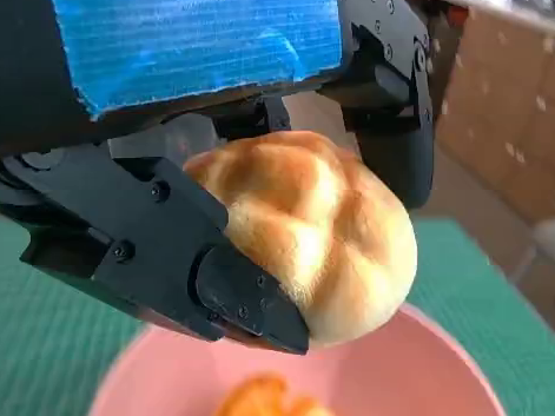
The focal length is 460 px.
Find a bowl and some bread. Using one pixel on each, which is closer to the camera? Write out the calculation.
Bowl: at (404, 381), depth ≈ 28.9 cm
Bread: at (315, 217), depth ≈ 12.3 cm
Compare the depths: 12.3 < 28.9
Closer to the camera: bread
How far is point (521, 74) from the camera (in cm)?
201.7
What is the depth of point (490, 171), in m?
2.167
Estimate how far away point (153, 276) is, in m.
0.080
